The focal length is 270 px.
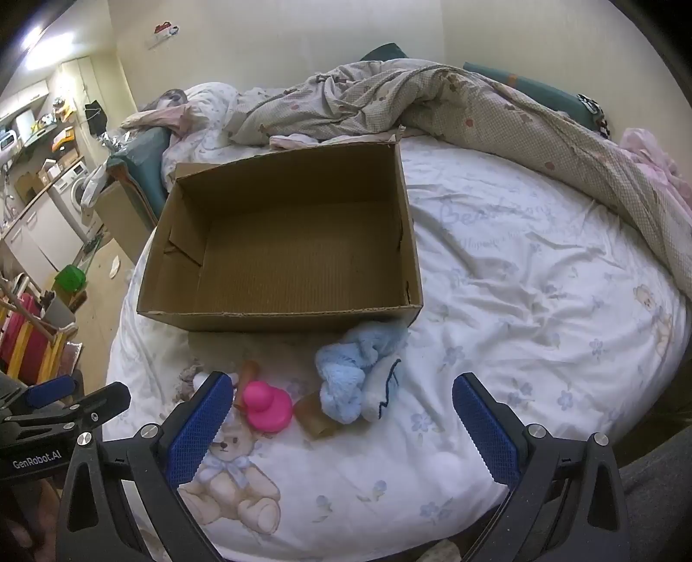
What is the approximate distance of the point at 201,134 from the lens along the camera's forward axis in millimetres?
581

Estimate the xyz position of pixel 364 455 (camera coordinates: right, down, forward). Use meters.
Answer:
(0.018, 0.134, 0.202)

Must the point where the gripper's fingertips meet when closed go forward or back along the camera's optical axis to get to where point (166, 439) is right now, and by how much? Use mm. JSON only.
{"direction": "back", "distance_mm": 69}

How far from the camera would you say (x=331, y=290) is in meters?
0.305

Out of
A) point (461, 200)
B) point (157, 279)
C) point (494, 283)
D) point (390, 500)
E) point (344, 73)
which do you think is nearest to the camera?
point (390, 500)

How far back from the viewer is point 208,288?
12.89 inches

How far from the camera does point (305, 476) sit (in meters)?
0.194

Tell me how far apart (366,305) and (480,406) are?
216mm

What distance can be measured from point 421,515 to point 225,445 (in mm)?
191

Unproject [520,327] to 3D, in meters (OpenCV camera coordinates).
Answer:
(0.194, 0.030, 0.245)

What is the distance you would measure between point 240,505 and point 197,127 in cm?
86.3

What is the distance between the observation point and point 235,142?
764mm

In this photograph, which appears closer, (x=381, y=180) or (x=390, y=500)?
(x=390, y=500)

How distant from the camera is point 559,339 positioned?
0.224 metres

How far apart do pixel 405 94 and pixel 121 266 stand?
1.815 m

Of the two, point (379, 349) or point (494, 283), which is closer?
point (379, 349)

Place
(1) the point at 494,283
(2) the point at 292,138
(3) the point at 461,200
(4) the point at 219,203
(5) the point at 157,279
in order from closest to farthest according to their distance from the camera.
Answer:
(5) the point at 157,279
(1) the point at 494,283
(4) the point at 219,203
(3) the point at 461,200
(2) the point at 292,138

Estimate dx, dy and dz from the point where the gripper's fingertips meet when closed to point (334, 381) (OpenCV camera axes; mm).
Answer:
(-8, 23, 61)

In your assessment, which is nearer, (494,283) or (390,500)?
(390,500)

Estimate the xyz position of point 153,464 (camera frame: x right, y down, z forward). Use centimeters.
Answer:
(-5.2, 4.5, 4.8)

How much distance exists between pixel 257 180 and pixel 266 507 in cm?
35.4

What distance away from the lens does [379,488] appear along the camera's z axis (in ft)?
0.595

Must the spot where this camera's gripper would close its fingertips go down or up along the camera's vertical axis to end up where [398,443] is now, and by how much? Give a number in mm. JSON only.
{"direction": "down", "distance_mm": 88}

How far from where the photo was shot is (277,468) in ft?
0.651

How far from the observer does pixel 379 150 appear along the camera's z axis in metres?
0.252

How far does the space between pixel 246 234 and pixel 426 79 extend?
584mm

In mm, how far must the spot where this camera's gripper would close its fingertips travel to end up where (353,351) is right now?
79
